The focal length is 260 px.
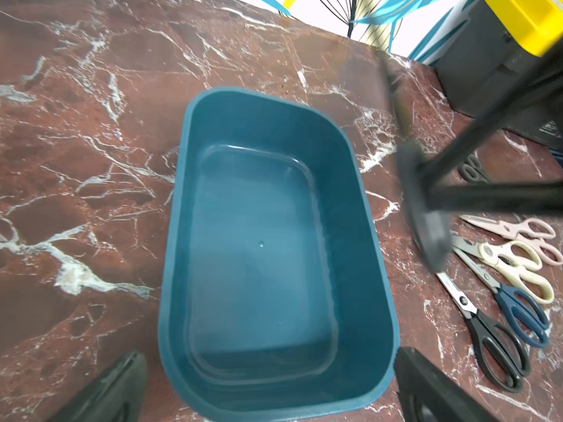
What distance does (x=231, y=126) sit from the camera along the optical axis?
0.909 ft

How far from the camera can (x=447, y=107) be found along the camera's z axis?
55.5cm

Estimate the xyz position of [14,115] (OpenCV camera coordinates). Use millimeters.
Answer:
(-241, -80, 226)

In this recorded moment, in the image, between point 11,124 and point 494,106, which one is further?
point 11,124

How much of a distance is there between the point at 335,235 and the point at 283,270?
2.53 inches

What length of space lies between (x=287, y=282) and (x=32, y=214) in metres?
0.216

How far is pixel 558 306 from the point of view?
39.2 centimetres

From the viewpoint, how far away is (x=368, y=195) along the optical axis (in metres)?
0.351

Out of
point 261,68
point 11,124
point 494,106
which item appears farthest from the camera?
point 261,68

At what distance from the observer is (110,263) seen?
0.203 m

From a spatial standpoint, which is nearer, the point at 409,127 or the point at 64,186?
the point at 64,186

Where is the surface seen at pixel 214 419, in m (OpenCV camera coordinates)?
(-0.034, 0.099, 0.133)

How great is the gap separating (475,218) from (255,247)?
347 mm

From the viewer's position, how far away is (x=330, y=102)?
414 mm

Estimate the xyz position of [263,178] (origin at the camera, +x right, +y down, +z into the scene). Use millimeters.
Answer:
(-20, -34, 295)

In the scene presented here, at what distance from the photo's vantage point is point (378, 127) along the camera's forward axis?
0.430 metres

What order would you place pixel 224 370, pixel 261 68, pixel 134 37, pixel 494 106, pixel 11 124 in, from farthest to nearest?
pixel 261 68, pixel 134 37, pixel 11 124, pixel 224 370, pixel 494 106

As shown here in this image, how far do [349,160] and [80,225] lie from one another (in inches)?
9.75

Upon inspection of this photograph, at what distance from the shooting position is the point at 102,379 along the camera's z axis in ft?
0.242

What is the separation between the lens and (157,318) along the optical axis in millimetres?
199

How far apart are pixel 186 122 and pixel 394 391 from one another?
0.935 feet

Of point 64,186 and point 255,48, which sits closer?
point 64,186

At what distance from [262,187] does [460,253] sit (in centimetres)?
27.5
